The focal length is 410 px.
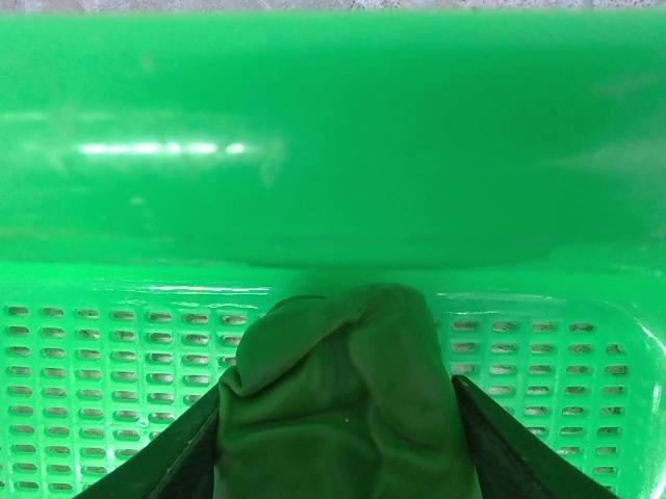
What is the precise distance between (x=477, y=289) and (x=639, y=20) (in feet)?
0.28

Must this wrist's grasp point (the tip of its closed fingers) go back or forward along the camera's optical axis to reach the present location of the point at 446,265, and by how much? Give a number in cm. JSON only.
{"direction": "forward", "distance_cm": 2.6}

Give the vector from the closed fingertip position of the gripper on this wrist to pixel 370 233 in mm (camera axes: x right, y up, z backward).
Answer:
(8, 40, -26)

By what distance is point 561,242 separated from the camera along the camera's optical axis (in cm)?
11.9

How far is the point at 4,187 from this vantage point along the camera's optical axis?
124mm

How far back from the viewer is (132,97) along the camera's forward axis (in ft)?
0.39

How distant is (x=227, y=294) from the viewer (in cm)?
12.6

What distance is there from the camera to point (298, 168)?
119 mm

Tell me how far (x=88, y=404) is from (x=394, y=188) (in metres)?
0.12

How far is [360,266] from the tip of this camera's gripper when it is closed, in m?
0.04

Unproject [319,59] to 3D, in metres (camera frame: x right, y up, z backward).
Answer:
(-0.005, 0.054, -0.114)

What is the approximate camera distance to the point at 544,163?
11.5 cm

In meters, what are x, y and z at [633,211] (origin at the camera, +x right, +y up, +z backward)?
(0.086, 0.011, -0.117)

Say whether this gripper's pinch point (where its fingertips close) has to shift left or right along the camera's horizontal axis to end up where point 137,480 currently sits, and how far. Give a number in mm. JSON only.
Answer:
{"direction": "left", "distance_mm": 30}

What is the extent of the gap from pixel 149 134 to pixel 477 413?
0.11m

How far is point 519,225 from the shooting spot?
118 mm

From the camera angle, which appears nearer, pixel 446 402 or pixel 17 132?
pixel 446 402

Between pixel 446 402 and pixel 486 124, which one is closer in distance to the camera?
pixel 446 402

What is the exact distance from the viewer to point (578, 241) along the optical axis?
119mm

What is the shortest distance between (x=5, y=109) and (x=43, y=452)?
0.367 feet

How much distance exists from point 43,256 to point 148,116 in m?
0.06

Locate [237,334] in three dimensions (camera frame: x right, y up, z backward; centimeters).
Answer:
(-3.1, -2.6, -12.8)

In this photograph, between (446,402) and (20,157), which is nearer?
(446,402)

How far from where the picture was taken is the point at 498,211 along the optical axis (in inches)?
4.62

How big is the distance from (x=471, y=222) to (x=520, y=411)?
0.202ft
